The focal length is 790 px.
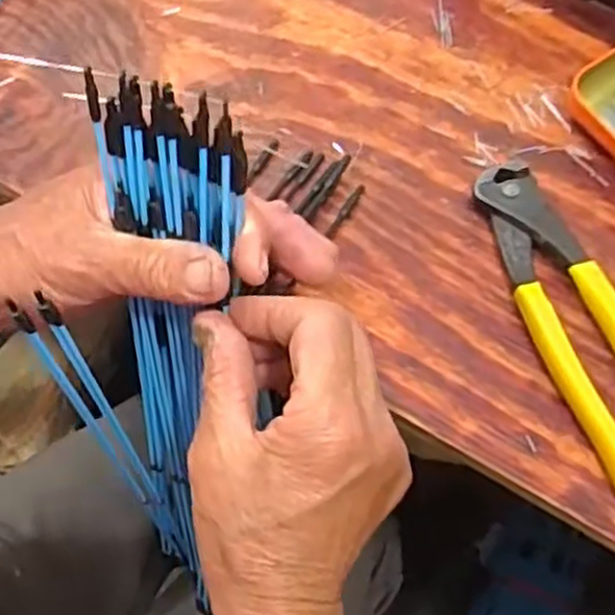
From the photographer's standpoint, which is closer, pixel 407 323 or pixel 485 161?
pixel 407 323

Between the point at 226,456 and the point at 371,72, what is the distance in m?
0.25

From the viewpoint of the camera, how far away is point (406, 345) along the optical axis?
0.38m

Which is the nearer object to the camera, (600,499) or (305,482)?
(305,482)

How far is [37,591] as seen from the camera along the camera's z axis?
52.5 cm

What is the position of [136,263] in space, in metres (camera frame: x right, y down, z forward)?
(-0.067, -0.017, 0.305)

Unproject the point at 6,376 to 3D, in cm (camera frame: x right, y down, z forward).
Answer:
(-38.4, 8.8, 97.7)

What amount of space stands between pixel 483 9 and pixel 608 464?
0.26 m

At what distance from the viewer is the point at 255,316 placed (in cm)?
30.7

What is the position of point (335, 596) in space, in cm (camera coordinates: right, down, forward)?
(1.0, 10.9, 29.1)

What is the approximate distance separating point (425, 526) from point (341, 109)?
2.470ft

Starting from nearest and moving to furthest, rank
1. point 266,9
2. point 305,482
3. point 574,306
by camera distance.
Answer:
point 305,482 < point 574,306 < point 266,9

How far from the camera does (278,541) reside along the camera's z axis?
0.896ft

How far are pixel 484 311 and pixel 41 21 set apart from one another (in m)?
0.29

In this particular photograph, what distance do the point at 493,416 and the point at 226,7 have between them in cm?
26.9

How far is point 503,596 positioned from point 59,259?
0.86 metres

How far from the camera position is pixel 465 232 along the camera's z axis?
1.337 ft

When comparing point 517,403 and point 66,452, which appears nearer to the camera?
point 517,403

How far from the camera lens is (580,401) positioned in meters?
0.37

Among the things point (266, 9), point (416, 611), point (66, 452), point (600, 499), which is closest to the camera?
point (600, 499)

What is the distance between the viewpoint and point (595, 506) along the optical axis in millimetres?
352

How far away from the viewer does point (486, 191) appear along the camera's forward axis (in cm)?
40.4

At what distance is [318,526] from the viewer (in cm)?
27.4
